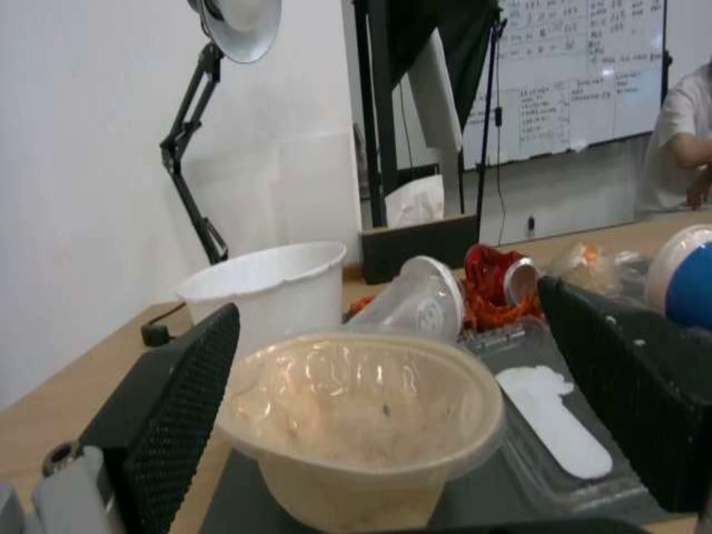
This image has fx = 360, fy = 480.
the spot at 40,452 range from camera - 36.7 cm.
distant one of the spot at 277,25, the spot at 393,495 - The spot at 277,25.
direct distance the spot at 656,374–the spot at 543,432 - 23.7 cm.
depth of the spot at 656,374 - 7.1 cm.
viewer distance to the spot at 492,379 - 22.9 cm.
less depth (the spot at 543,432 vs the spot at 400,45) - The spot at 543,432.
